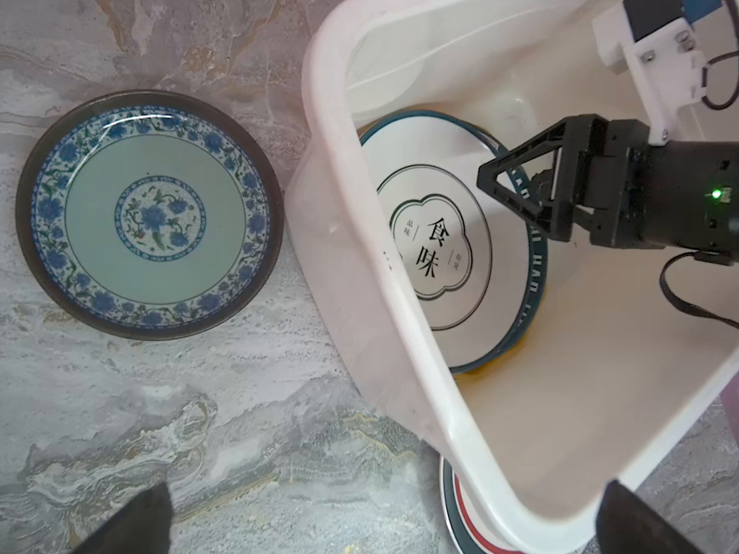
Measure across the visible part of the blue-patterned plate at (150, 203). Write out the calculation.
True size ≈ 15.0 cm
Opposite edges: (149, 91), (149, 338)
Size in the image = 338 − 91 = 247 px
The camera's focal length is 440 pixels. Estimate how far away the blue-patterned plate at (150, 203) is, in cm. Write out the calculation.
Distance = focal length × true size / size in the image = 440 × 15.0 / 247 = 26.7 cm
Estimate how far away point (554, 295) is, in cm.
39.8
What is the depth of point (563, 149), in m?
0.25
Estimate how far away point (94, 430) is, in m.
0.27
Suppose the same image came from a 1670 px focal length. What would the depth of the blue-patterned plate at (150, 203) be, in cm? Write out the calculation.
Distance = focal length × true size / size in the image = 1670 × 15.0 / 247 = 101.4 cm
